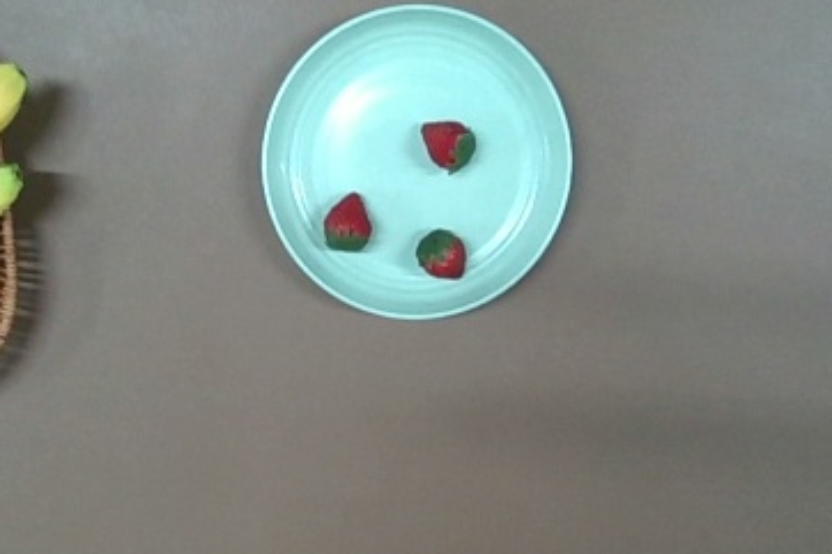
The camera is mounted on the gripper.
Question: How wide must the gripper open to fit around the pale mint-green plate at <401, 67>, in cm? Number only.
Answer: 19.9

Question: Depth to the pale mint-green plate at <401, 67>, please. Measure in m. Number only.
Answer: 0.575

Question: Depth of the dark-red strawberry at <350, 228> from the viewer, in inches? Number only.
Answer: 22.6

